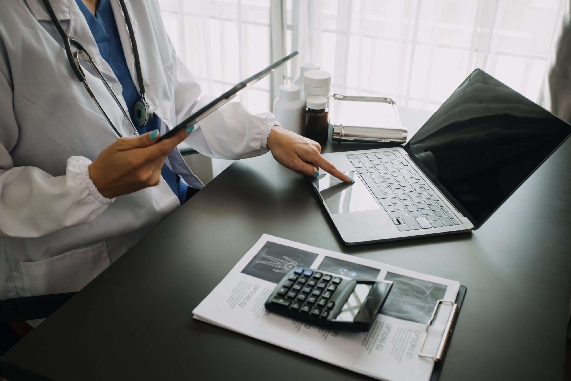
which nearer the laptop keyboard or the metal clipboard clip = metal clipboard clip
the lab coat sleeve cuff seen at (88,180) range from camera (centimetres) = 74.4
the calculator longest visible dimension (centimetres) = 13.6
